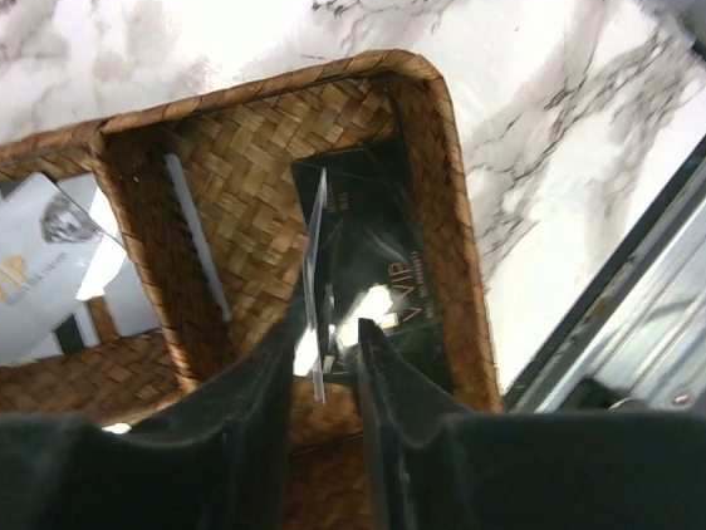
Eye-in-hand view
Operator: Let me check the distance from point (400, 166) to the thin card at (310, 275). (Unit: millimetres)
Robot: approx. 68 millimetres
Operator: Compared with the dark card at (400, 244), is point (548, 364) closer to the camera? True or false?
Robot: false
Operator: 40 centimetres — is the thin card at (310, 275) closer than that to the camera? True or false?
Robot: true
